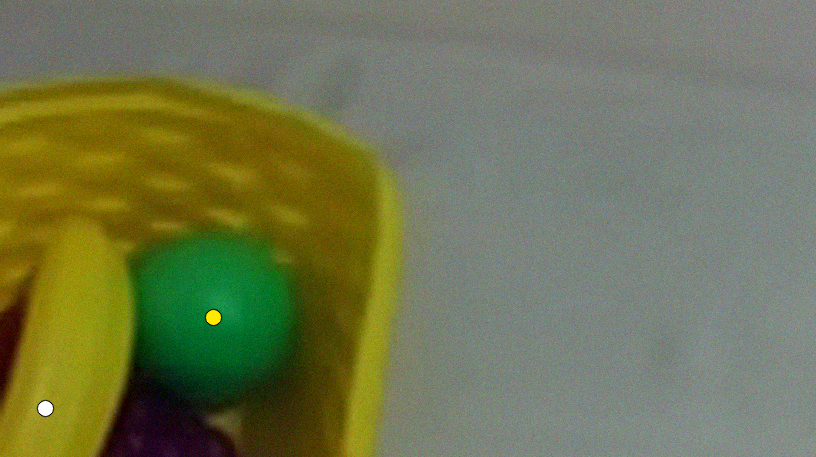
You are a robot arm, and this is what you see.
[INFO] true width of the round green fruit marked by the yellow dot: 59 millimeters
